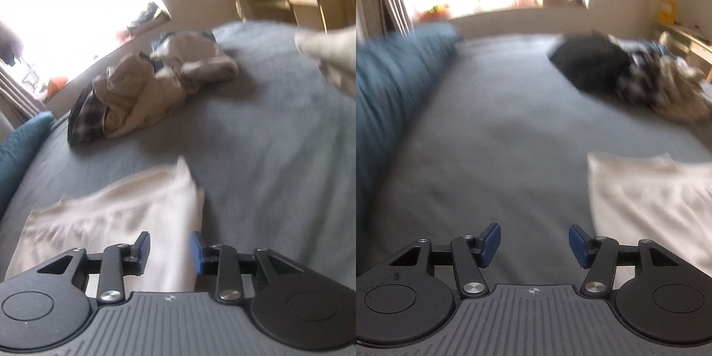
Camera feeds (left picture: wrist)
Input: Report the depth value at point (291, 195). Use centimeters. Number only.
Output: 20.7
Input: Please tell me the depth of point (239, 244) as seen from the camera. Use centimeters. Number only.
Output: 20.4
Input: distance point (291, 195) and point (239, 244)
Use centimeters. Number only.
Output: 8.2
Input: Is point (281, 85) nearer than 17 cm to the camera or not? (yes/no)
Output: no
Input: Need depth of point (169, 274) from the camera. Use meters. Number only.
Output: 0.205
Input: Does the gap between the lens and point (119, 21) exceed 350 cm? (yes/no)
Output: no
